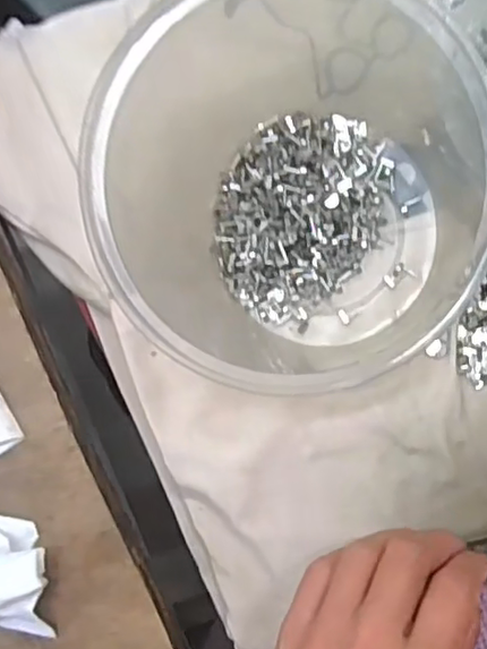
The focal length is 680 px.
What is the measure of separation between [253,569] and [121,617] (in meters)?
0.061

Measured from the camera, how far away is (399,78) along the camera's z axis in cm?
31.4

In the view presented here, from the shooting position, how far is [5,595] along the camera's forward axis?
0.279 m

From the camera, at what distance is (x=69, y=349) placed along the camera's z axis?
1.217 feet

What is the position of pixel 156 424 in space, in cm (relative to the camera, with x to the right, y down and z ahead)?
(-3.7, 4.6, 31.4)

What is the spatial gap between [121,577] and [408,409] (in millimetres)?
146

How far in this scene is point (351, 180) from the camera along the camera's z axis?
314 mm

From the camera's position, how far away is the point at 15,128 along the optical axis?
1.163 ft

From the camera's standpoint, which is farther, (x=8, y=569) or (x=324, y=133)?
(x=324, y=133)

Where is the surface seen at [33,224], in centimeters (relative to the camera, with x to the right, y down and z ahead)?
(-9.0, -4.0, 34.4)

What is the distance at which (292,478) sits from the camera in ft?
1.000

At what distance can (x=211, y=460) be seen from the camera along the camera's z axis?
30.9cm

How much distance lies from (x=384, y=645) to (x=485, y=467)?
0.330ft

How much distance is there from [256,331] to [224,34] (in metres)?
0.126

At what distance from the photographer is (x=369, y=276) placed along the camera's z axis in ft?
1.022

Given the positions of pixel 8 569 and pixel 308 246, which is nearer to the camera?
pixel 8 569

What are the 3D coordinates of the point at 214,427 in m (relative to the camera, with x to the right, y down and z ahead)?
(-0.012, 0.048, 0.310)

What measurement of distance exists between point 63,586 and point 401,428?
165mm

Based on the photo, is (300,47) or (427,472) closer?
(427,472)

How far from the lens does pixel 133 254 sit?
0.327 metres

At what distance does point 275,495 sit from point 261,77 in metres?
0.184
